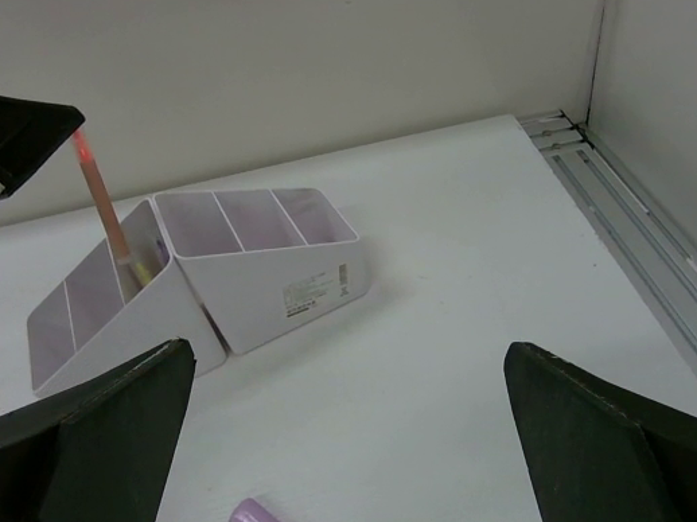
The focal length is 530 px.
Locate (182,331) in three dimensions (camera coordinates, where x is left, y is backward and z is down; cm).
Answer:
(13.6, -43.0, 5.8)

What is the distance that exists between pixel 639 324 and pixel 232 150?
487mm

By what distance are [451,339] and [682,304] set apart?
0.212 metres

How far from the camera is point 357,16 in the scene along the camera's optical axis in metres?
0.574

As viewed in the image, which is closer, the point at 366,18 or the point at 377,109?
the point at 366,18

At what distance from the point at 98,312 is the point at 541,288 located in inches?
15.32

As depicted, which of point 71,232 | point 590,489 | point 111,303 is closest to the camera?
point 590,489

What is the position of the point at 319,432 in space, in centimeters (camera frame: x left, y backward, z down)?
(2.3, -41.9, 13.7)

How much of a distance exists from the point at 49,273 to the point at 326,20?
0.423 m

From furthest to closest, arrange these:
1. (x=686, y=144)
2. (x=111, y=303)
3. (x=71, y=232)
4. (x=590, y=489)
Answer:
1. (x=71, y=232)
2. (x=686, y=144)
3. (x=111, y=303)
4. (x=590, y=489)

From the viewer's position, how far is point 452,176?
0.613m

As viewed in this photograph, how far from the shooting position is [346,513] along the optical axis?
37.2 centimetres

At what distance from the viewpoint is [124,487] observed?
0.348ft

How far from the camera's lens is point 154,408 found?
0.401ft

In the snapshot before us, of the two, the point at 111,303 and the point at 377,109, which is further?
the point at 377,109

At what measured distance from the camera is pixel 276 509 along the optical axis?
15.00 inches

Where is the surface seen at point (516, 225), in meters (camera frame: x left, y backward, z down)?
(-0.172, -0.546, -0.036)

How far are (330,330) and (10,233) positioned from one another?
1.537 feet

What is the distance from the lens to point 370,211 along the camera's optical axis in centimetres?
59.3

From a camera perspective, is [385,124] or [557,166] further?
[385,124]

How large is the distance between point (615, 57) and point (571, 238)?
0.252 meters

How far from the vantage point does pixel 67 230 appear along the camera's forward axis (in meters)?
0.657

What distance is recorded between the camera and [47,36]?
0.538m
